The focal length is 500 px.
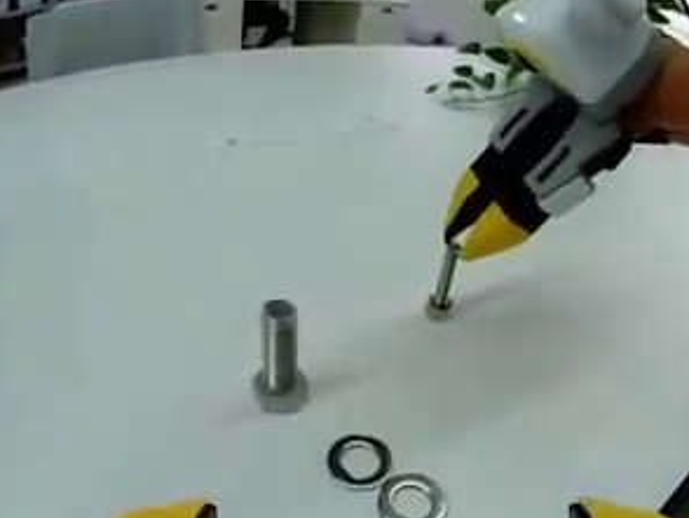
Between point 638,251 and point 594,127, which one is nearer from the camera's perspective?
point 594,127

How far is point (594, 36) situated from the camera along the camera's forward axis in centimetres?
20.6

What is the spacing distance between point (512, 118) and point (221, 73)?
777 millimetres

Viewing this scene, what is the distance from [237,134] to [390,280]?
35.8cm

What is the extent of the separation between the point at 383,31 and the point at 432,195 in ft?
9.347

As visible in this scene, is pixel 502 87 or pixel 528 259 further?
pixel 502 87

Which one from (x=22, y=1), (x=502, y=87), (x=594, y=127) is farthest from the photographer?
(x=22, y=1)

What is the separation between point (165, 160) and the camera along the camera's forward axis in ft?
1.848

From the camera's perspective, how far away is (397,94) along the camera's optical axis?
0.883m

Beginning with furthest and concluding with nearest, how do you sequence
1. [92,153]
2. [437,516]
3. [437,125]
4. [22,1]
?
[22,1]
[437,125]
[92,153]
[437,516]

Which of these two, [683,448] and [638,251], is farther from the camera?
[638,251]

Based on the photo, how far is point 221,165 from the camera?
0.558 meters

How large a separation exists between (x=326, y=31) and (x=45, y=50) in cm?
254.2

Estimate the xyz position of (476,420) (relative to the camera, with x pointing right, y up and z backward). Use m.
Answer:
(0.081, -0.099, -0.285)

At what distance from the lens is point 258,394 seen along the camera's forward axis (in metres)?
0.290

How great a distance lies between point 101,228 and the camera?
42.9 cm

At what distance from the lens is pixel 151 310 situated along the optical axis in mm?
344

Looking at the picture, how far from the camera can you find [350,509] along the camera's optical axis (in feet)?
0.759

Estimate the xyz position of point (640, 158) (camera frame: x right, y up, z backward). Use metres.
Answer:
(0.546, 0.197, -0.793)

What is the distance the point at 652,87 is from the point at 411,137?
472 millimetres

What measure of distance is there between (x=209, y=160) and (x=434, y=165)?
0.906ft

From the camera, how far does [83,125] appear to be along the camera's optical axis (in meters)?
0.664

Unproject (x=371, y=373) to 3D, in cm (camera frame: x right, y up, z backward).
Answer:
(1.7, -7.4, -31.2)
